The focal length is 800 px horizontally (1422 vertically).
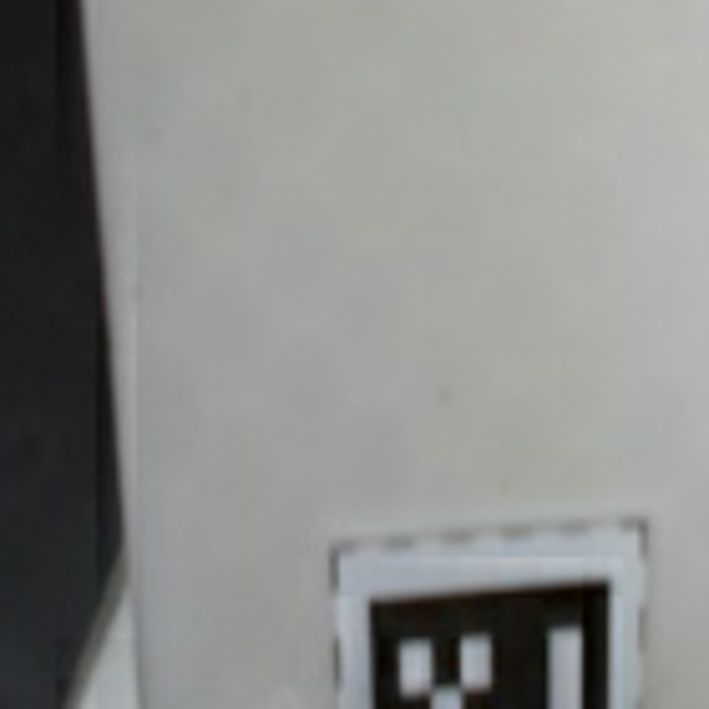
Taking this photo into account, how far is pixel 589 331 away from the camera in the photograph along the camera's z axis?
0.188ft

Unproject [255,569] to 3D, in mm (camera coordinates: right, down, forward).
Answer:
(-7, 9, 61)

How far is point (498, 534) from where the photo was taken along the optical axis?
6.0 cm

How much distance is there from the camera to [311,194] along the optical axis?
0.057m

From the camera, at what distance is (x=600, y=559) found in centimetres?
6.0

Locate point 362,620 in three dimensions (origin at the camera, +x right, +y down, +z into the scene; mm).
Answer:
(1, 12, 61)

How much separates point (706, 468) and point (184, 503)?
3.9 cm

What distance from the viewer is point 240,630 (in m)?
0.062

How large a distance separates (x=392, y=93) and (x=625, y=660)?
0.030 m

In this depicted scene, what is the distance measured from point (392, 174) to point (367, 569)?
17mm

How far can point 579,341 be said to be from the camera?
0.057 meters

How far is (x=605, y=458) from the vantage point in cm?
5.8

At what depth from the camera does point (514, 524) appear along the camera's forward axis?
60mm

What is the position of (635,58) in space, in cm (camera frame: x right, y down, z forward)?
(1.9, -1.2, 5.5)

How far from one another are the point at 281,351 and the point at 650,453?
0.028m

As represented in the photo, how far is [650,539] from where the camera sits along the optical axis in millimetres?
59
